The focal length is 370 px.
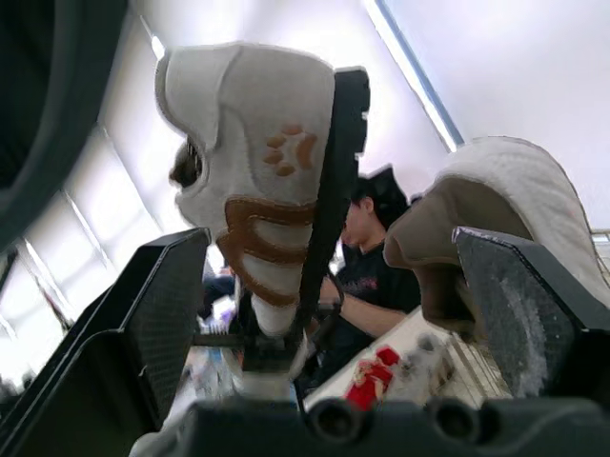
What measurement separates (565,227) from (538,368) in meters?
0.207

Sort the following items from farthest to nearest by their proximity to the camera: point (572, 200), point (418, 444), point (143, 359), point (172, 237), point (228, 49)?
point (572, 200)
point (228, 49)
point (172, 237)
point (143, 359)
point (418, 444)

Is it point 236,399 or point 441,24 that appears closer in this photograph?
point 236,399

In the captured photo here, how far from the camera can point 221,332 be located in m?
0.253

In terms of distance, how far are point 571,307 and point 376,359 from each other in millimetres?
586

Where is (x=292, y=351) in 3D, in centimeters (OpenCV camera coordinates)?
(-1.0, 8.7, 26.1)

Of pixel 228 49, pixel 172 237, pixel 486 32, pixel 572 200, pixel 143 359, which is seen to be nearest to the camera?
pixel 143 359

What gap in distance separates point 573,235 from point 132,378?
26.6 cm

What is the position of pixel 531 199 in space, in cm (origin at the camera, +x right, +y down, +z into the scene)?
(14.2, -1.8, 23.2)

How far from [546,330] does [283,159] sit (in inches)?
3.86

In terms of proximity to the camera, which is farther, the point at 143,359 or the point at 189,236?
the point at 189,236

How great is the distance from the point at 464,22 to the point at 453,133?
1.028ft

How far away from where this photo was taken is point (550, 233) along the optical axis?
23.3 centimetres

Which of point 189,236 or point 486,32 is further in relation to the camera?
point 486,32

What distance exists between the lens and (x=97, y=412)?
0.201 feet

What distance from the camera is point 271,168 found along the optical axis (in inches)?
5.48

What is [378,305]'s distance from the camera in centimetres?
104.2

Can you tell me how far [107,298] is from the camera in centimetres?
6.7

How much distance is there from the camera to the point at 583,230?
0.241 m

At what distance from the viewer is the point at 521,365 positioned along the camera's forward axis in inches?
2.96

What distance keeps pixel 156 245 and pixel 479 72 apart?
1093 mm

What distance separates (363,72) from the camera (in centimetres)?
12.8

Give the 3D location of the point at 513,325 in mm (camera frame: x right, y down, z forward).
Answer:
(44, 21, 79)
